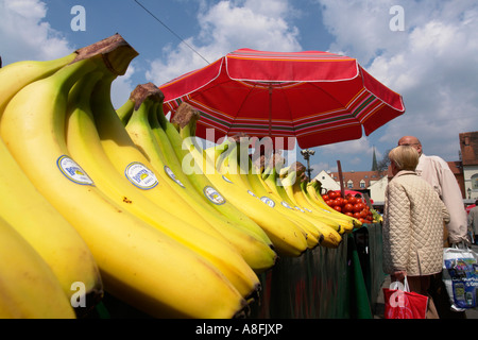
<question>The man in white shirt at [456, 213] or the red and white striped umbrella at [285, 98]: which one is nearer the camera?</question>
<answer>man in white shirt</answer>
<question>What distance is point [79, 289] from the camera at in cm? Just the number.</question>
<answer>108</answer>
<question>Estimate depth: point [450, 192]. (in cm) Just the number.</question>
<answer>292</answer>
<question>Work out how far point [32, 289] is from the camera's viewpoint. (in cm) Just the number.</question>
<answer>101</answer>
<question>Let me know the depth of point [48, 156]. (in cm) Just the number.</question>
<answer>127</answer>
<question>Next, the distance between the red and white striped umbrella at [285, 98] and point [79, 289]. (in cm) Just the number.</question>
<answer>349</answer>
